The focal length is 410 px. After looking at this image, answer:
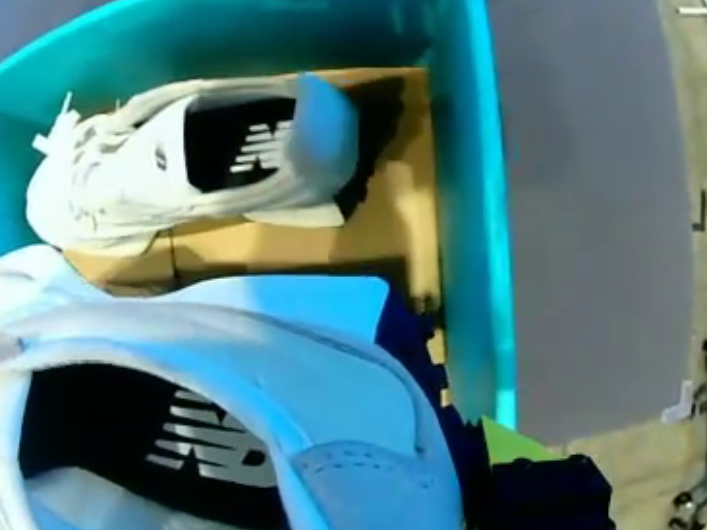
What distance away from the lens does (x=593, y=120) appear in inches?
10.89

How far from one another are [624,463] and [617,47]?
1419 millimetres

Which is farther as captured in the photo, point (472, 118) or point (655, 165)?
point (655, 165)

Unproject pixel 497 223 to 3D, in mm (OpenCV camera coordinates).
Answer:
(57, -17, 155)

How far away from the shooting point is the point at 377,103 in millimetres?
287

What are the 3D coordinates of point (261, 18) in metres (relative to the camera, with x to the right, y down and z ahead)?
(-0.061, -0.140, 0.204)

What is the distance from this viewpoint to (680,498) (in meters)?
1.062

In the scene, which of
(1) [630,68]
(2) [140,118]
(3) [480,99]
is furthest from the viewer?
(1) [630,68]

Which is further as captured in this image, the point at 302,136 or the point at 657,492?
the point at 657,492

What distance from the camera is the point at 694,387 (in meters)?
1.034

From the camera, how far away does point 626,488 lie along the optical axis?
1094mm

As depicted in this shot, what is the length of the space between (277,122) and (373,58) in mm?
87

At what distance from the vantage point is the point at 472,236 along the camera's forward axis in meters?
0.187

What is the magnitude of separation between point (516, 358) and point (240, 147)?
0.845 ft

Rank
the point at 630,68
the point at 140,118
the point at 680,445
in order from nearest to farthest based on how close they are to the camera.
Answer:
the point at 140,118 → the point at 630,68 → the point at 680,445

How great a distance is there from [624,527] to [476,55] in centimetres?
178.1

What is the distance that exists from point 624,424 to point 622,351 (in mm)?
78

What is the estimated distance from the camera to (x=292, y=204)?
0.227m

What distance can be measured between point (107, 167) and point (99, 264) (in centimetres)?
13.9

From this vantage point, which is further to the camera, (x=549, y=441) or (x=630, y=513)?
(x=630, y=513)

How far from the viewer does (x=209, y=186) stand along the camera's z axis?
0.261 metres

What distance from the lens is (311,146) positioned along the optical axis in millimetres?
180

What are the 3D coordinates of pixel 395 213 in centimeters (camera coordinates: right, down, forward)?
(3.0, -3.7, 29.2)
